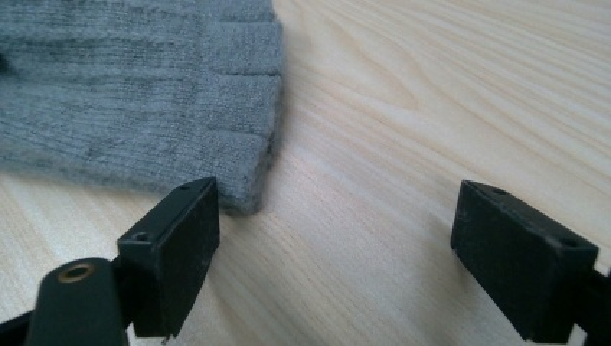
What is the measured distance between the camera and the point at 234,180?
0.092 meters

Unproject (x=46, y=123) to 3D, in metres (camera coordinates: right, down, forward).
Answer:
(-0.083, -0.016, 0.100)

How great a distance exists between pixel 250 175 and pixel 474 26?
14.3 cm

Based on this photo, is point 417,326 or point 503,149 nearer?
point 417,326

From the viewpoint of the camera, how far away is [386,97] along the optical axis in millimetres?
134

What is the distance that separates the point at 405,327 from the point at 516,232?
0.044 m

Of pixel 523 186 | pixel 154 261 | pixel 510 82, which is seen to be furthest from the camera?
pixel 510 82

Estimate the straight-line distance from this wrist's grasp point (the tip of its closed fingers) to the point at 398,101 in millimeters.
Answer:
52

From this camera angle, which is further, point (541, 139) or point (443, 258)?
point (541, 139)

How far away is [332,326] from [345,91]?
92 mm

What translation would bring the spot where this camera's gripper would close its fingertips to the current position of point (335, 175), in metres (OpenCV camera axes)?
(0.002, -0.006, 0.003)

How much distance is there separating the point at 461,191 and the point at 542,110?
3.26 inches

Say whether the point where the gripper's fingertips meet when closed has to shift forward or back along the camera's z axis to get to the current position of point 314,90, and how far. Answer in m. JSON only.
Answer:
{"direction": "forward", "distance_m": 0.024}

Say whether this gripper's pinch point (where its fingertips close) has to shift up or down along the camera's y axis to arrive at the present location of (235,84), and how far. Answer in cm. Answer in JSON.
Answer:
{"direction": "up", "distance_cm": 3.8}

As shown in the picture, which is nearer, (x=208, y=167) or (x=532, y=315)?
(x=532, y=315)

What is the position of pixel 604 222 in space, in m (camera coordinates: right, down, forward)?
(0.103, 0.017, 0.107)

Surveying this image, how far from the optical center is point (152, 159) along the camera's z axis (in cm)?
9.5

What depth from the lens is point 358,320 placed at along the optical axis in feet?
0.300

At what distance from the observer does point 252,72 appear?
0.116m

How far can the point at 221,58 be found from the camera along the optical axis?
0.120m

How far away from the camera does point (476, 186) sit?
7.9cm

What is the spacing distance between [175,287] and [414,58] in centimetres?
13.7

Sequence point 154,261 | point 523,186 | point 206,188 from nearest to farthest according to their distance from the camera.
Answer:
point 154,261, point 206,188, point 523,186

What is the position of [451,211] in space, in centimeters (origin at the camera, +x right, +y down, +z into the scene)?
(5.1, 1.3, 10.9)

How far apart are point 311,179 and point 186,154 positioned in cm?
4.4

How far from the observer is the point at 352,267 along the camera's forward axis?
3.90 inches

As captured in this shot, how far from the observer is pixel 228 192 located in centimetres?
9.1
